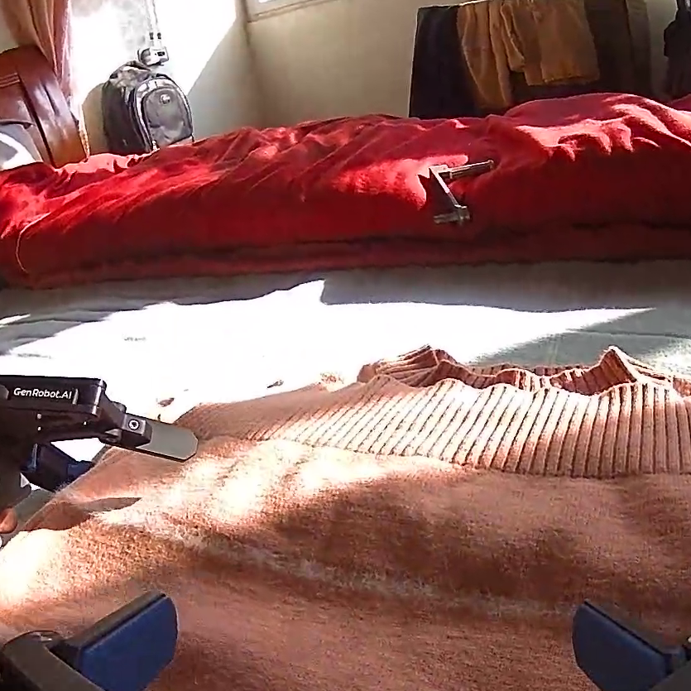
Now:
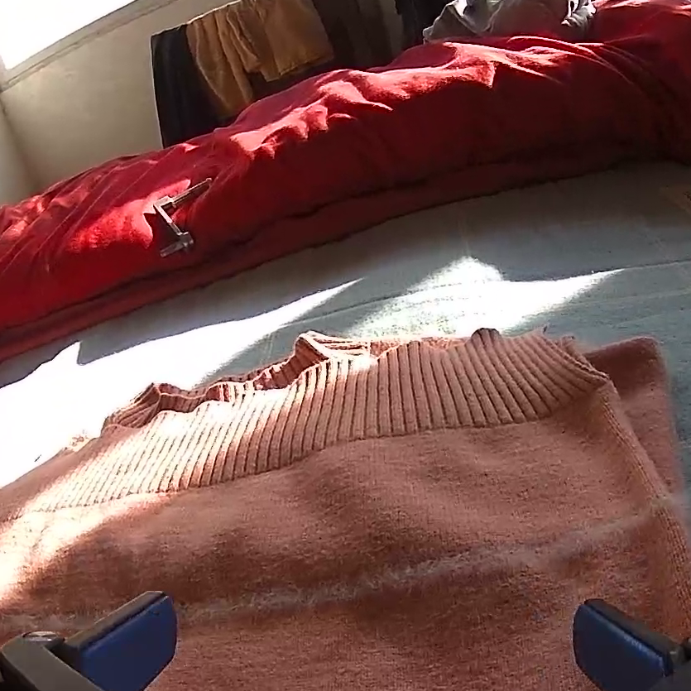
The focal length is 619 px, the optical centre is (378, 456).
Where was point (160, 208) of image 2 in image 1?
[436, 175]
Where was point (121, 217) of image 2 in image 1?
[393, 171]
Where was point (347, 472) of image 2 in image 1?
[684, 504]
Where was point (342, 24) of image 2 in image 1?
[611, 49]
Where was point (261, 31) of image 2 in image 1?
[532, 33]
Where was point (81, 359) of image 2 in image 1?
[326, 298]
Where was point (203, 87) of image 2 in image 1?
[463, 71]
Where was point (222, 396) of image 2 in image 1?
[517, 383]
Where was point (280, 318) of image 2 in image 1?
[565, 322]
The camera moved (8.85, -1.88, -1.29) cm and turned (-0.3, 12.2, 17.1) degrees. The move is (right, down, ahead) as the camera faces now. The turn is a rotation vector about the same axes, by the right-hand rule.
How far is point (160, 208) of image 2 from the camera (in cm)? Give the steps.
Same point in image 1: (436, 175)
Lens distortion: too large to triangulate
Estimated depth ≈ 64.2 cm
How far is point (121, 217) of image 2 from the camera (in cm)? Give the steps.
Same point in image 1: (393, 171)
Lens distortion: too large to triangulate
Estimated depth ≈ 66.0 cm
